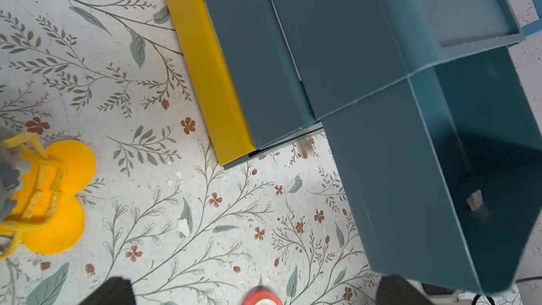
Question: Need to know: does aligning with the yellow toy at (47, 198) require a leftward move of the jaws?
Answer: Yes

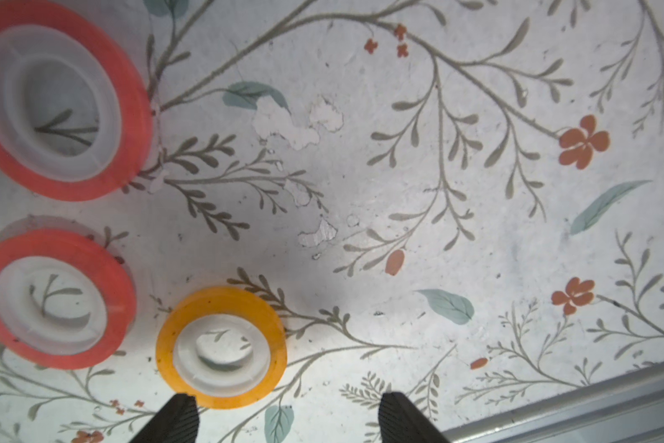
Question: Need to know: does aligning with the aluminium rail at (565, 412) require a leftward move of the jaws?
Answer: No

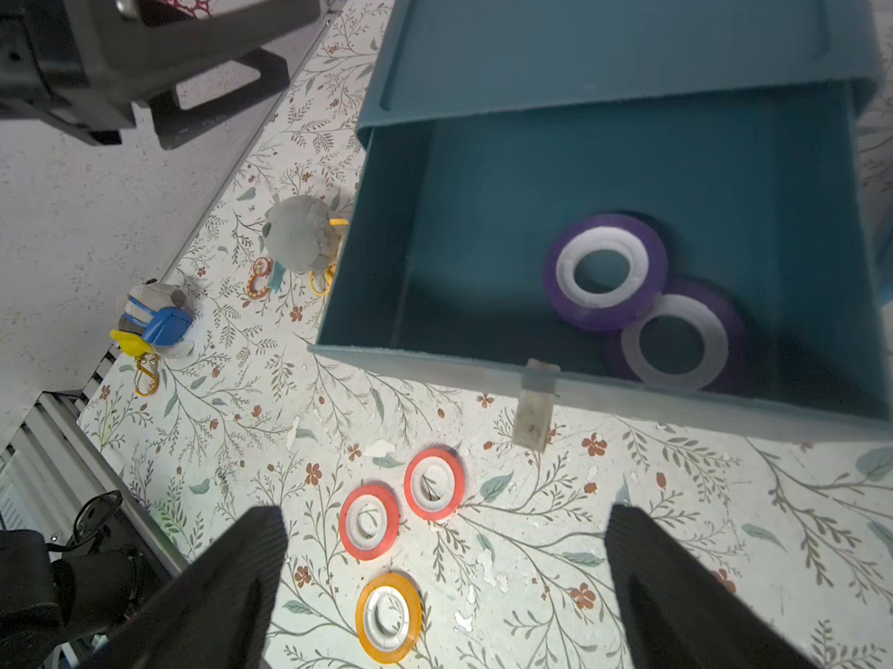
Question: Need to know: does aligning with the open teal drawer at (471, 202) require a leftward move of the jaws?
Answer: No

